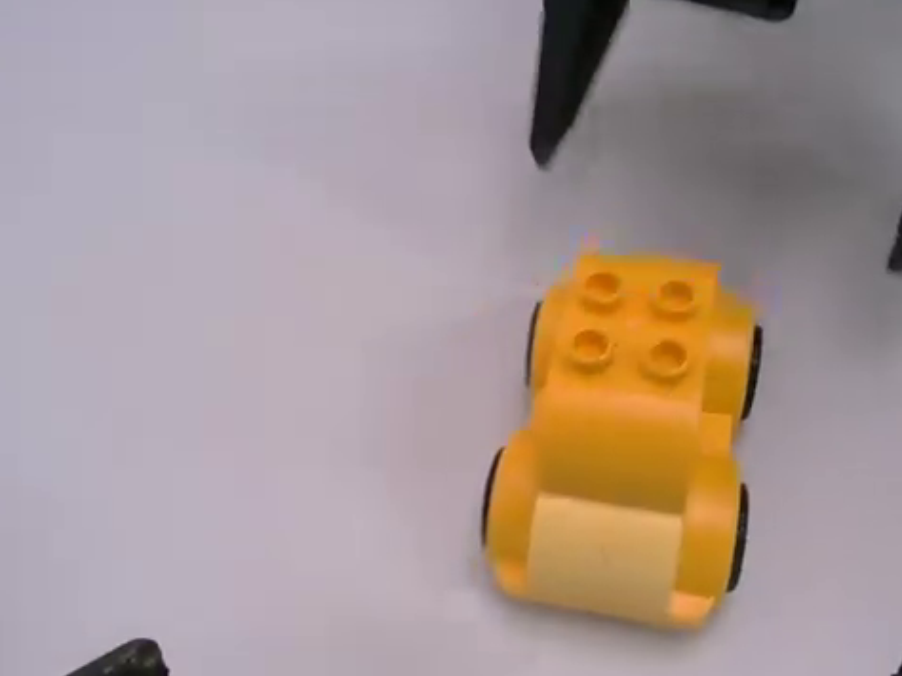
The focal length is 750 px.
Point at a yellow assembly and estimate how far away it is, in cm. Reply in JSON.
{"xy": [615, 501], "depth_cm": 15.9}
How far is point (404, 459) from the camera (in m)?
0.211
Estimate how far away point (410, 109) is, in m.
0.292
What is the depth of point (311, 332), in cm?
23.7
